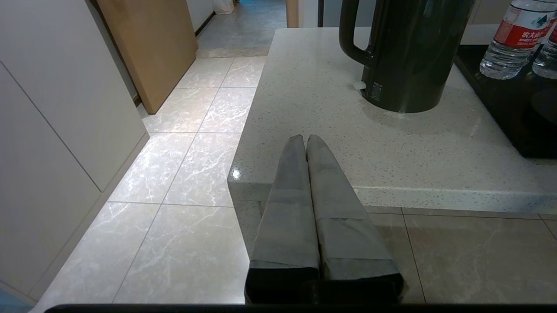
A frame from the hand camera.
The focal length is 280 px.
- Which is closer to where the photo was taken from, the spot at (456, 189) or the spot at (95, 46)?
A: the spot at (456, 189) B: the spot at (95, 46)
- A: the spot at (456, 189)
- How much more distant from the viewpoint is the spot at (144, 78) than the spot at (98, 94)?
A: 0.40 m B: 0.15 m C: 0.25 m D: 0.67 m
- A: 0.40 m
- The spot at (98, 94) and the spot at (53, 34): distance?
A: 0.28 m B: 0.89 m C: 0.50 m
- A: 0.28 m
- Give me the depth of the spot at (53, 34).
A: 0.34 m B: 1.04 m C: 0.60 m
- B: 1.04 m
